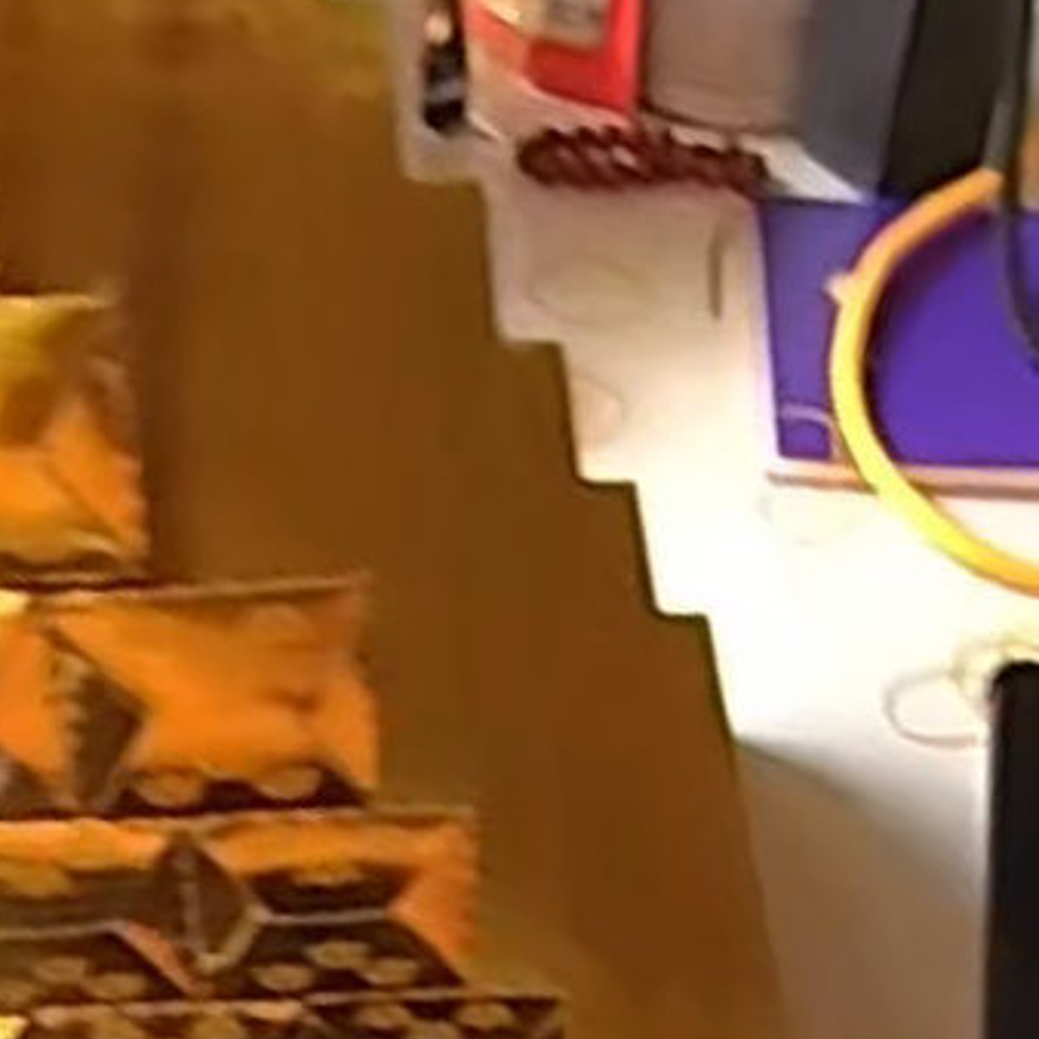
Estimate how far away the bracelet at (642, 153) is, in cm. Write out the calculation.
Endpoints: (514, 153), (764, 161)
True size ≈ 9.1 cm
Size in the image = √((764 − 514)² + (161 − 153)²) = 250 px
Focal length ≈ 2300 px
Depth = focal length × true size ÷ size in the image = 2300 × 9.1 ÷ 250 = 83.7 cm
